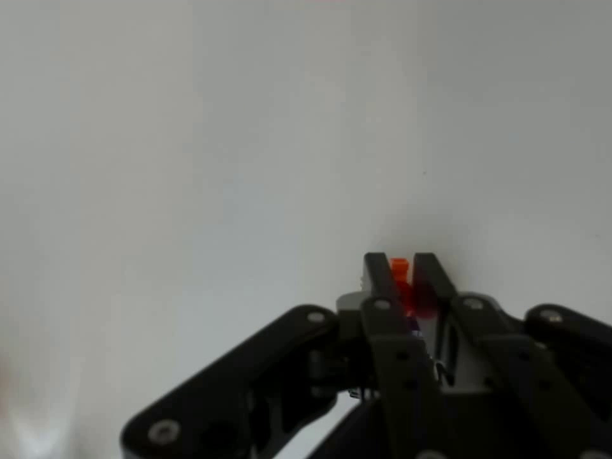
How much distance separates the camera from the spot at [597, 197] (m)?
0.256
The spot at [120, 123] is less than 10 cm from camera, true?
No.
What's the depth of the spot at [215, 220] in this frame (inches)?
10.8
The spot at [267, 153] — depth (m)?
0.266
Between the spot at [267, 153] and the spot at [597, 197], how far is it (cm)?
18.5
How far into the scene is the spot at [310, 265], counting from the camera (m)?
0.275
